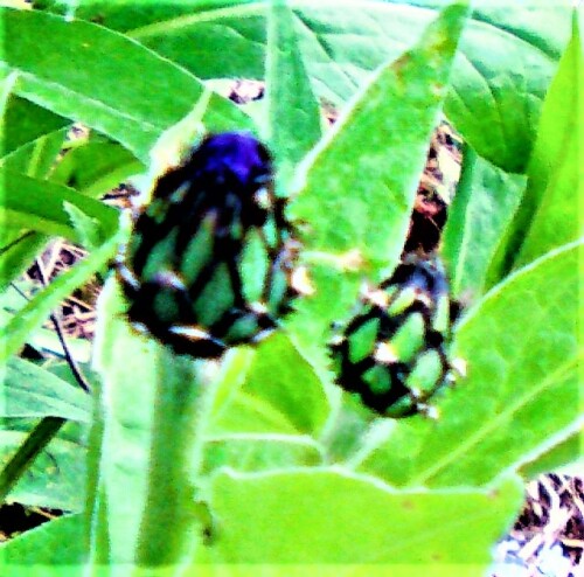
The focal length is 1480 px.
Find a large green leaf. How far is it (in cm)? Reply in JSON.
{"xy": [354, 520], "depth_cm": 13.1}
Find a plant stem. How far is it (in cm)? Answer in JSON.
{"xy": [173, 468], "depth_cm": 13.6}
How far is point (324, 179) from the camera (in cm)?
16.4
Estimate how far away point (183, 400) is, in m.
0.133
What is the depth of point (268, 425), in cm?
17.5
